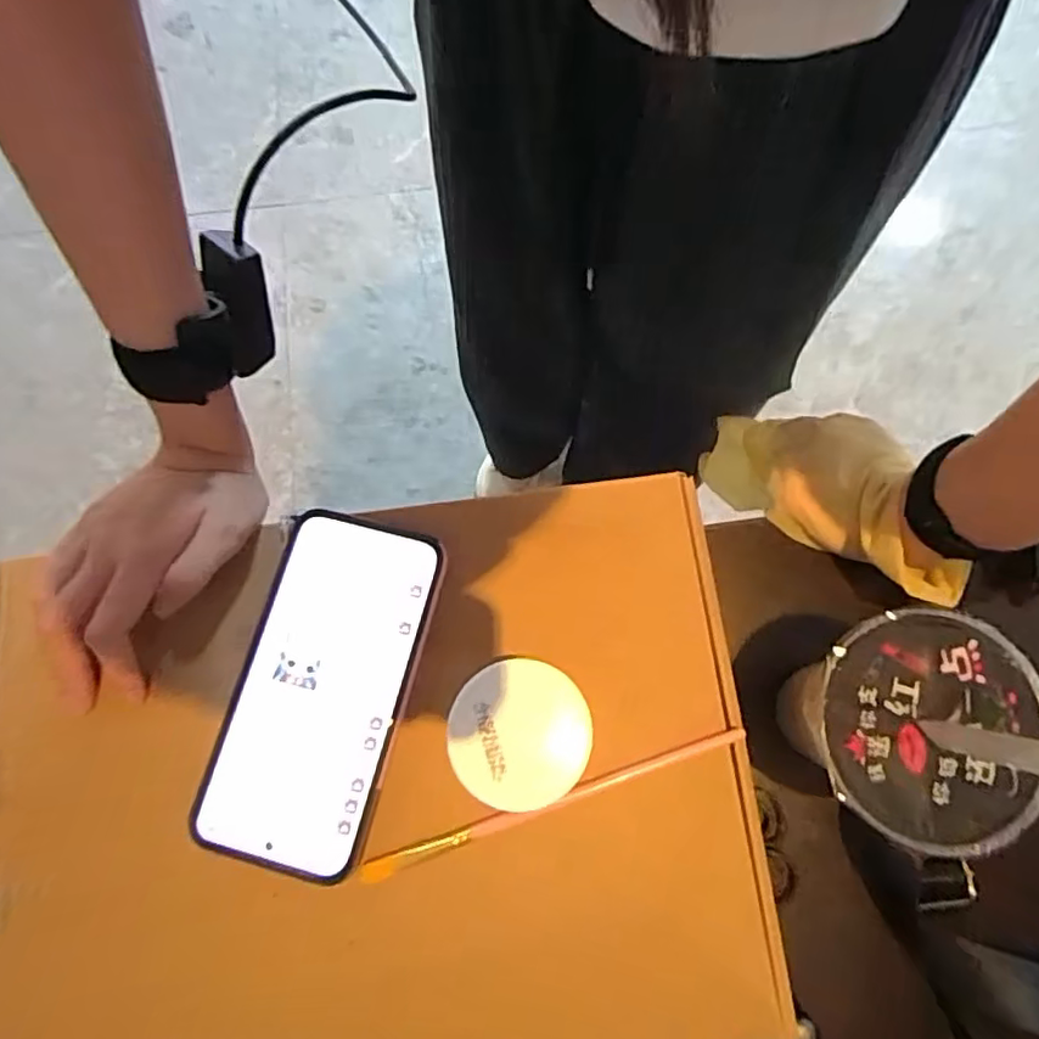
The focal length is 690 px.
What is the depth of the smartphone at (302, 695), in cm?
32.5
